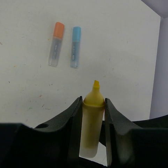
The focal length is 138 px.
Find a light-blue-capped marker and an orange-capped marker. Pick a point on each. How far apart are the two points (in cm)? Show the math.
Light-blue-capped marker: at (75, 46), depth ≈ 39.4 cm
Orange-capped marker: at (55, 43), depth ≈ 36.2 cm
Gap in the image plane ≈ 4.6 cm
Depth gap = 39.4 - 36.2 = 3.2 cm
Total distance = sqrt(gap in the image plane^2 + depth gap^2) = sqrt(4.6^2 + 3.2^2) = 5.6 cm
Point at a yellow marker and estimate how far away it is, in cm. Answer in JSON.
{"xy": [91, 127], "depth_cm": 15.1}
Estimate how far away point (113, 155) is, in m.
0.062
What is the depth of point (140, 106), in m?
0.604
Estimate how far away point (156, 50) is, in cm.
66.2
